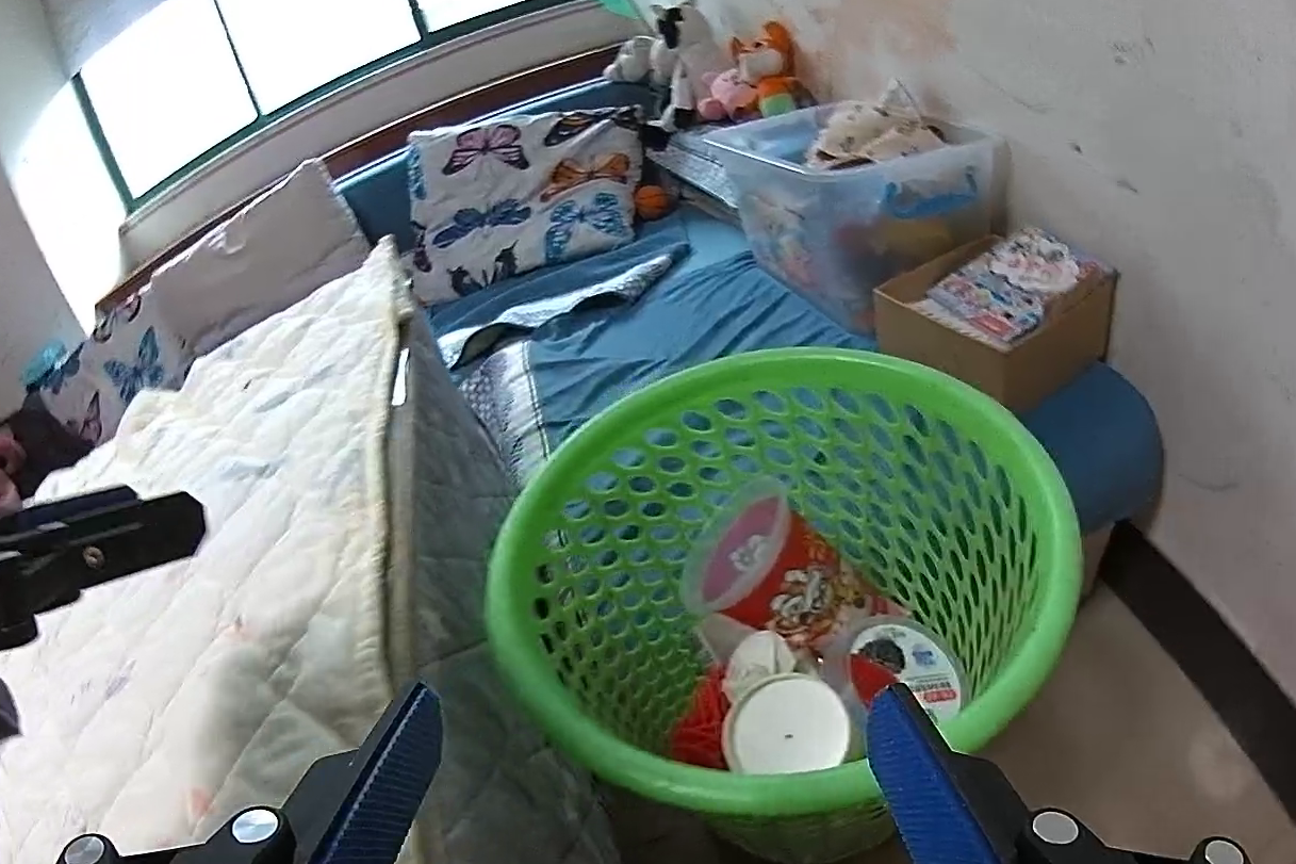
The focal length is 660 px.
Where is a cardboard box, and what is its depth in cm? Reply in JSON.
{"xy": [1042, 361], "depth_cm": 64.0}
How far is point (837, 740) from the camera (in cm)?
23.9
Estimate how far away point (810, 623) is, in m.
0.363
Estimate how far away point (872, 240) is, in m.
0.762
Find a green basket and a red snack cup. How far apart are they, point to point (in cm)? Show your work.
Green basket: pixel (929, 487), depth ≈ 35.6 cm
Red snack cup: pixel (764, 568), depth ≈ 34.9 cm
Offset in the image plane ≈ 10.9 cm
Depth offset = 35.6 − 34.9 = 0.7 cm
Total distance = √(offset in the image plane² + depth offset²) = √(10.9² + 0.7²) = 10.9 cm
